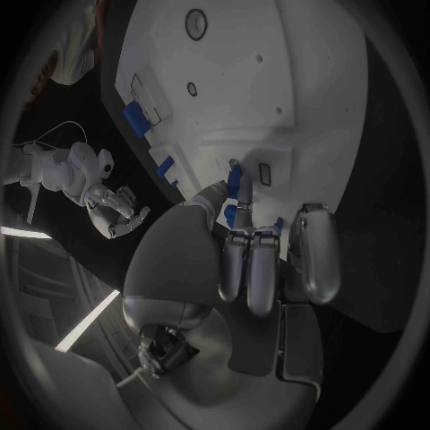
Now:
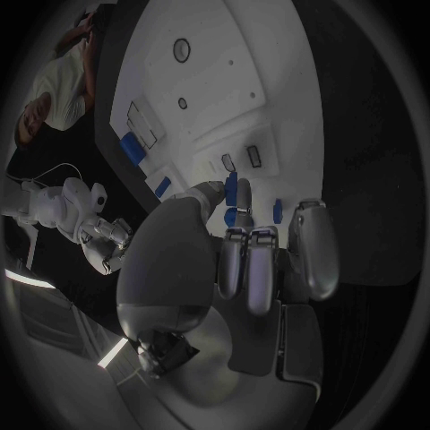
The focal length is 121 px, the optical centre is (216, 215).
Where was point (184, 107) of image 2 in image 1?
[194, 94]
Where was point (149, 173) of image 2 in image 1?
[153, 144]
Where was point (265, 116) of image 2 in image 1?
[288, 137]
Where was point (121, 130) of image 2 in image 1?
[126, 97]
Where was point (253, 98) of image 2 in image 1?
[279, 114]
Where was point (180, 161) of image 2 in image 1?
[185, 145]
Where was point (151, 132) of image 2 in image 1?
[156, 111]
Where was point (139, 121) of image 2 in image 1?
[143, 95]
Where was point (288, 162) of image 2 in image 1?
[299, 192]
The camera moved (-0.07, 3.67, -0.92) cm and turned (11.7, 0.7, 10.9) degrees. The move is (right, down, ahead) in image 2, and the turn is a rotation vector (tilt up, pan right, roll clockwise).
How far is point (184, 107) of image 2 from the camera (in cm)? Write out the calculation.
Same point in image 1: (194, 94)
Lens distortion: too large to triangulate
Depth by eye ≈ 12.2 cm
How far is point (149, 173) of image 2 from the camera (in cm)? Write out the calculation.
Same point in image 1: (153, 144)
Lens distortion: too large to triangulate
Depth by eye ≈ 29.2 cm
